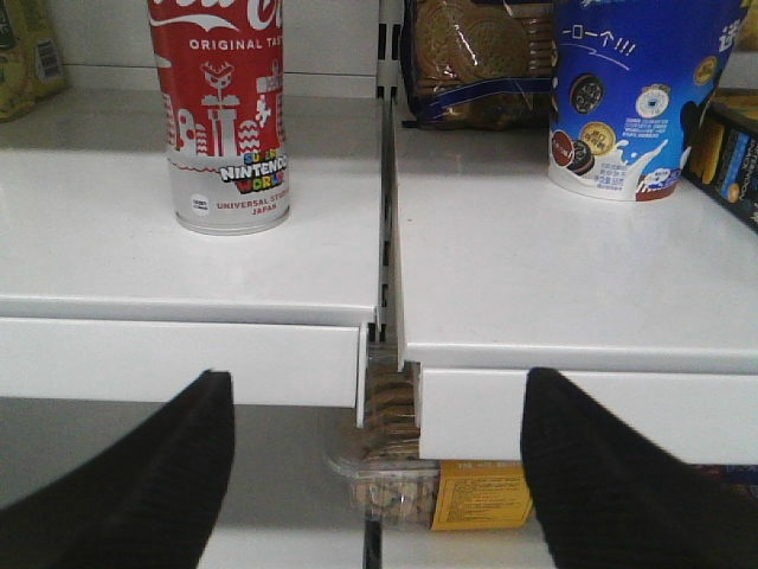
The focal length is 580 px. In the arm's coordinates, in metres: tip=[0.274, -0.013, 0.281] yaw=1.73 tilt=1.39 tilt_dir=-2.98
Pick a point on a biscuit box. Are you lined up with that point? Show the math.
Biscuit box: pixel (723, 165)
Spot straight below the gripper: (374, 496)
Error right in the picture ≈ 0.174 m
Error up in the picture ≈ 0.189 m
Picture right, in the arm's axes = (cos(yaw), sin(yaw)) = (cos(1.73), sin(1.73)) = (-0.159, 0.987)
Picture up, in the arm's axes = (-sin(yaw), cos(yaw)) = (-0.987, -0.159)
Move = error right * picture right + error up * picture up = 0.174 * (-0.159, 0.987) + 0.189 * (-0.987, -0.159) = (-0.214, 0.142) m
Goal = tip + move = (0.274, -0.013) + (-0.214, 0.142) = (0.060, 0.129) m
Length of the move = sqrt((-0.214)^2 + 0.142^2) = 0.257 m
Lined up (within 0.02 m)? 0.257 >= 0.02, so no
